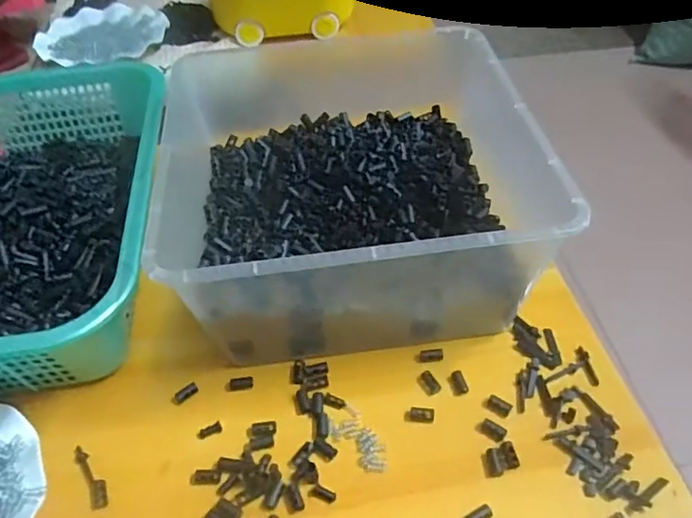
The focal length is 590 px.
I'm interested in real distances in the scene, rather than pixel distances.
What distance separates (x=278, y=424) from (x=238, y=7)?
2.113ft

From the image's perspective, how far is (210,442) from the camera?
0.45 metres

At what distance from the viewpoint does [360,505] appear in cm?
40.7

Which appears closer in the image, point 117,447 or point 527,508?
point 527,508

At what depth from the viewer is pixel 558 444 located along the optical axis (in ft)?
1.41

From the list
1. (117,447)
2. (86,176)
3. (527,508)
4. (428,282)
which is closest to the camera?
(527,508)

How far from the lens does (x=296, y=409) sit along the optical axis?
45.7 cm

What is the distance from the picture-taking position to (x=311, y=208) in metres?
0.55

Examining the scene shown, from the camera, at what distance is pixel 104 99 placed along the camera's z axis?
0.68 m

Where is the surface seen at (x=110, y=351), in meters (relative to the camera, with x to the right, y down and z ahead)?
(-0.188, 0.074, 0.470)

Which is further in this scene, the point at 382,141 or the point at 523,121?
the point at 382,141

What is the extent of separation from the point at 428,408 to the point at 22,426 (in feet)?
1.00

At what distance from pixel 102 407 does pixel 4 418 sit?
0.07m

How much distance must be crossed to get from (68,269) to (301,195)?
0.22 m

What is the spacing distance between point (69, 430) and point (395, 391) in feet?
0.83

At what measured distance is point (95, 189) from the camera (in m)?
0.60

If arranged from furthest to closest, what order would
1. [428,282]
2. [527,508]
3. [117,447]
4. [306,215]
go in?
1. [306,215]
2. [428,282]
3. [117,447]
4. [527,508]

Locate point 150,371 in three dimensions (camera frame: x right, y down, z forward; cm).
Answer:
(-16.3, 9.4, 49.2)

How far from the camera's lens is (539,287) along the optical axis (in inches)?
20.52

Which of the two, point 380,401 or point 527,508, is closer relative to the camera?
point 527,508

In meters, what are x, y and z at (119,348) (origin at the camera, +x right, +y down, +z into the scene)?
(-0.183, 0.072, 0.475)

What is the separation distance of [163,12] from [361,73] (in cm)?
32.8

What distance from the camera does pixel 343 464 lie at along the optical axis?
426 millimetres
